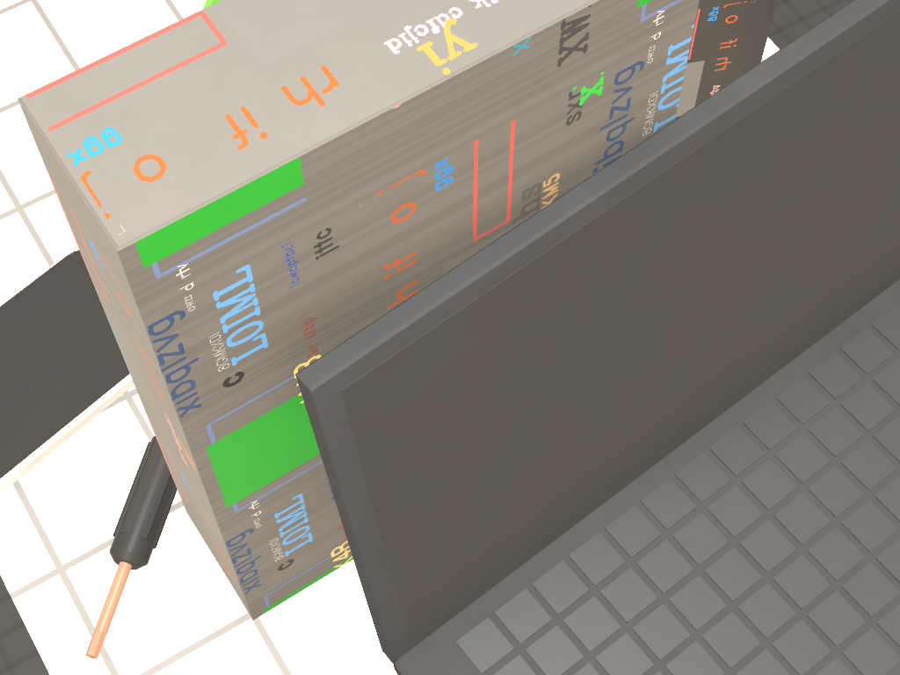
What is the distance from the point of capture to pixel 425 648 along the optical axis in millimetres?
579

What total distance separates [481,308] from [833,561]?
0.731ft

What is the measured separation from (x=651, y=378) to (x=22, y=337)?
0.28 m

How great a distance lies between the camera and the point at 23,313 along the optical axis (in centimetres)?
65.8

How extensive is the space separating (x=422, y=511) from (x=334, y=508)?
57mm

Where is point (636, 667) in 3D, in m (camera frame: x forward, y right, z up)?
(0.574, 0.071, -0.126)

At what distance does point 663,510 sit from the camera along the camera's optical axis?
605 mm

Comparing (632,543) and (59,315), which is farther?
(59,315)

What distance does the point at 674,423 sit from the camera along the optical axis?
601mm

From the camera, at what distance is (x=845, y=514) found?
60.5 centimetres

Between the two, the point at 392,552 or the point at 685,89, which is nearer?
the point at 392,552

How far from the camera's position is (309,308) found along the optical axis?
43.4 cm

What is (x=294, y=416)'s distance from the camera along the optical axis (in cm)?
48.1

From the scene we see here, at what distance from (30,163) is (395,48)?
36.8 cm

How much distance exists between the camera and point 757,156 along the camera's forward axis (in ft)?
1.65

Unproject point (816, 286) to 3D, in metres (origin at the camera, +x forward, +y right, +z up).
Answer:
(0.604, 0.147, 0.021)

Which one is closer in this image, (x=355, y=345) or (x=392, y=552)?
(x=355, y=345)

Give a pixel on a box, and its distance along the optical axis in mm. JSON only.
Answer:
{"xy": [320, 208], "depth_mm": 397}
